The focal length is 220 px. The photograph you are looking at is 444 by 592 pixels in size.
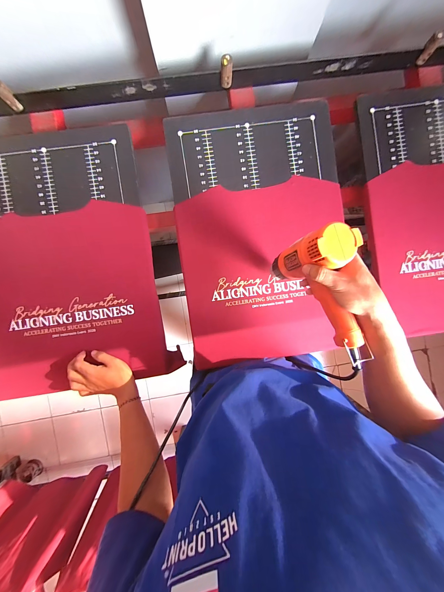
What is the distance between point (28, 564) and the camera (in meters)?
0.689

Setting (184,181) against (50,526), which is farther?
(50,526)

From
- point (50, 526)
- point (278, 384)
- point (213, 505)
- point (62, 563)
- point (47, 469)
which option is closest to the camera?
point (213, 505)

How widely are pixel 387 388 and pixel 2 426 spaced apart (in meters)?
2.337

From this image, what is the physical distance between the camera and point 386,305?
1.018 feet

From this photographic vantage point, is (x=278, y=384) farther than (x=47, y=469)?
No

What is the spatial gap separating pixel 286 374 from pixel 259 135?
21.28 inches

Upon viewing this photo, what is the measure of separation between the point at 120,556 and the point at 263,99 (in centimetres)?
97.2

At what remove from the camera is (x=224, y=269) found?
20.89 inches

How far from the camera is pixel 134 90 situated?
1.661 feet

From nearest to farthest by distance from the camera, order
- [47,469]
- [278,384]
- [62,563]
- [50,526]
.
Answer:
[278,384]
[62,563]
[50,526]
[47,469]

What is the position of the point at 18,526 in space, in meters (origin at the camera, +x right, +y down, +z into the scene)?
(-0.729, 0.824, 0.794)

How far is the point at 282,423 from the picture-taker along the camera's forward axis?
0.301 metres

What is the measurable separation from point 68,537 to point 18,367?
613mm

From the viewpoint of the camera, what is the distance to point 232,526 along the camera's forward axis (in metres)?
0.196

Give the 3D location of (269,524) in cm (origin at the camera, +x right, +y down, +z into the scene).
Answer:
(4.1, 19.6, 19.1)

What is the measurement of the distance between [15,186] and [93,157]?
7.72 inches

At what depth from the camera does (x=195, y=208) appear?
0.520 metres

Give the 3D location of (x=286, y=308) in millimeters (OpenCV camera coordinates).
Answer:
(156, 31, 537)

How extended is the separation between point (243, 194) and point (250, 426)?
1.572 ft

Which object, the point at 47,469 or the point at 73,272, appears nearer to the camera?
the point at 73,272

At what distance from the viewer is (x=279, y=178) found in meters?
0.532

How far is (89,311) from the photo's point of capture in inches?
20.63
